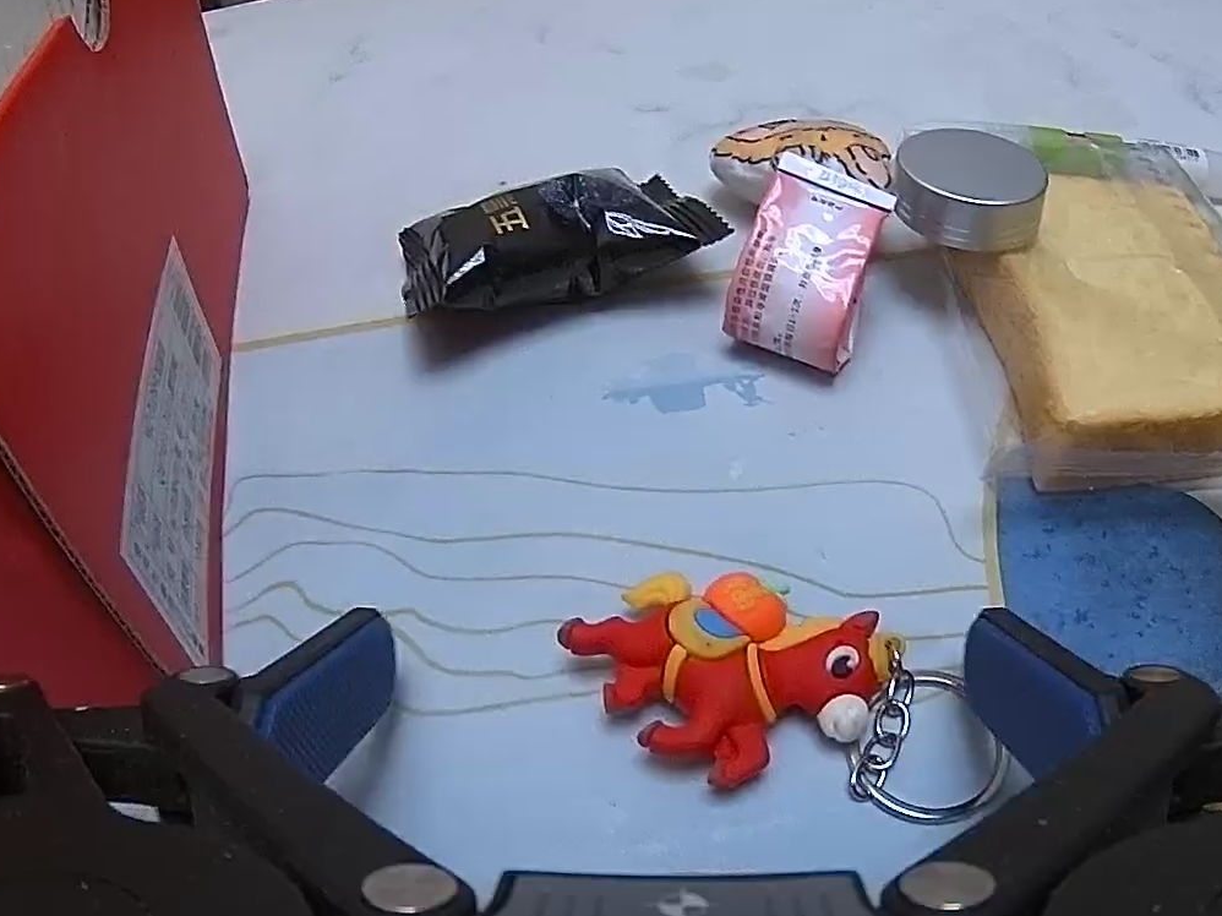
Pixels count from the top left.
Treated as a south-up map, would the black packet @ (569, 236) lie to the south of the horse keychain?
yes
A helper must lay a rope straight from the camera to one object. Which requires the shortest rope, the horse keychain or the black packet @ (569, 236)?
the horse keychain
